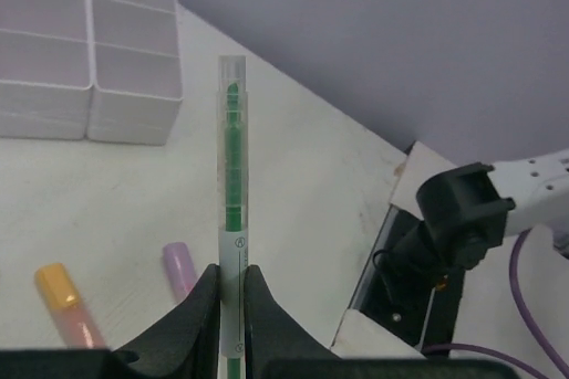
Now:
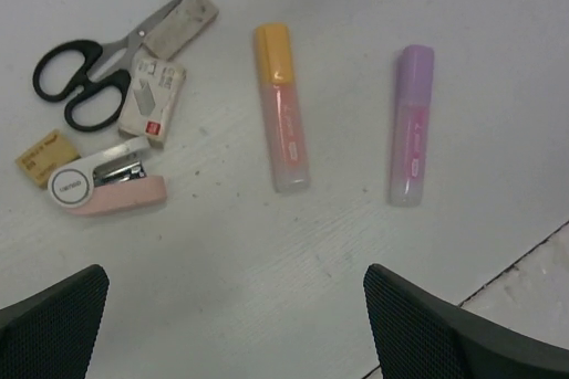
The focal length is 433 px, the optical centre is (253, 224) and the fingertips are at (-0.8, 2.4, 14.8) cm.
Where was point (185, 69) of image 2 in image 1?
out of view
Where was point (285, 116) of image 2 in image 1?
[81, 330]
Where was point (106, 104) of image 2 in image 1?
out of view
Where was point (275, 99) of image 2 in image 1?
[67, 320]
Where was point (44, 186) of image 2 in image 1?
out of view
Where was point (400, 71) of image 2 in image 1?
[166, 264]
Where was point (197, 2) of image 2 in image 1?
out of view
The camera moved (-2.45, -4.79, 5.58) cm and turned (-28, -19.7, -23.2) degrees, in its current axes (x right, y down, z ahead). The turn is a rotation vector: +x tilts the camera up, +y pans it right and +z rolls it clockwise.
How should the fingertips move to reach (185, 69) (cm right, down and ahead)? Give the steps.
In image 1: out of view, so can't triangulate
Depth by eye ≈ 28.1 cm
Right of the camera ≈ -4.5 cm
Down from the camera ≈ -10.2 cm
From the fingertips = (right, down, depth) − fingertips = (-4.5, -10.2, 28.1) − (-0.8, 2.4, 14.8) = (-3.7, -12.6, 13.3) cm
Between the fingers? no
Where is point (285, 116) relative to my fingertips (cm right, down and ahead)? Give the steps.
In image 1: (81, 330)
Lens distortion: small
With the camera's turn undone = (81, 330) rotated by (28, 19.7, 23.2) degrees = (251, 73)
Parallax in y = 73 − 116 = -43 px
Pixels from centre = 73 − 224 = -151 px
Depth = (focal length × move down − pixels from centre × move ahead) ÷ parallax = (433 × (-4.79) − (-151) × 5.58) ÷ (-43) = (-2074.07 − (-842.58)) ÷ (-43) = -1231.49 ÷ (-43) = 28.6 cm
Right of the camera = (x − centre x) × depth ÷ focal length = (285 − 253) × 28.6 ÷ 433 = 2.1 cm
Down from the camera = (y − centre y) × depth ÷ focal length = (116 − 224) × 28.6 ÷ 433 = -7.1 cm
From the fingertips = (right, down, depth) − fingertips = (2.1, -7.1, 28.6) − (-0.8, 2.4, 14.8) = (2.9, -9.5, 13.8) cm
Between the fingers? no
